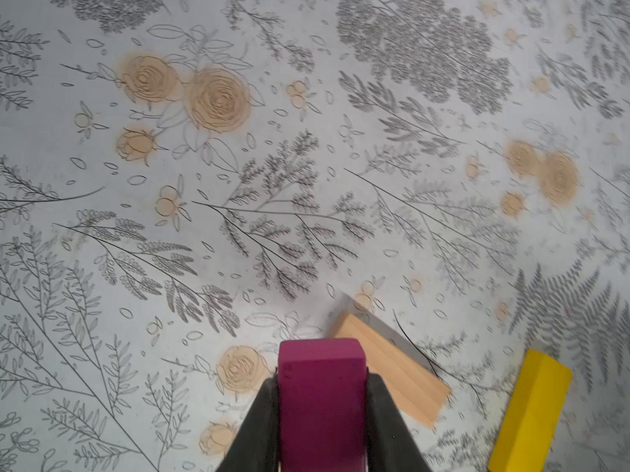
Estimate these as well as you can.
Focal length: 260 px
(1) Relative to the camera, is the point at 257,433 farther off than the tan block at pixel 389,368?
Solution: No.
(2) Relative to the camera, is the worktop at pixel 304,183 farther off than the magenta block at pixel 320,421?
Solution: Yes.
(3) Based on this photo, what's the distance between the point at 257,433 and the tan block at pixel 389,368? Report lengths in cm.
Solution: 12.4 cm.
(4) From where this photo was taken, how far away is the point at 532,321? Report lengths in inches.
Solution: 8.4 in.
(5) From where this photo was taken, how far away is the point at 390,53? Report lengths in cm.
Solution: 19.7 cm.
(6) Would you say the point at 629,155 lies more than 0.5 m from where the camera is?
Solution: No.
